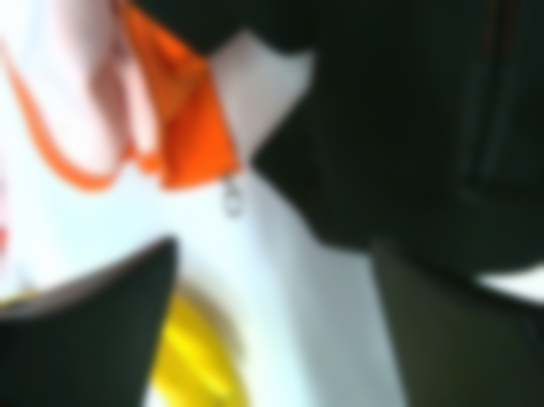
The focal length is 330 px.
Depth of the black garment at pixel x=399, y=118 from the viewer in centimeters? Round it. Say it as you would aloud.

Eighteen centimetres.

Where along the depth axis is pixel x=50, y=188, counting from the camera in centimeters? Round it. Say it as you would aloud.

Forty-six centimetres.

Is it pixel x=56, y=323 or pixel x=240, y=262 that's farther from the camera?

Pixel x=240, y=262.

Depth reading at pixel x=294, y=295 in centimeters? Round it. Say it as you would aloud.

Thirty centimetres.

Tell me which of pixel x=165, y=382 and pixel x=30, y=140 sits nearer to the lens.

Pixel x=165, y=382.

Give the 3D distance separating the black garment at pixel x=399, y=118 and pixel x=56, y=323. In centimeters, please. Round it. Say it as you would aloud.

Seventeen centimetres.

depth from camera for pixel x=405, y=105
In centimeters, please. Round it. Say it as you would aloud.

Eighteen centimetres.

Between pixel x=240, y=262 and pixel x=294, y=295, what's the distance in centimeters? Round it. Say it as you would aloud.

Six centimetres.

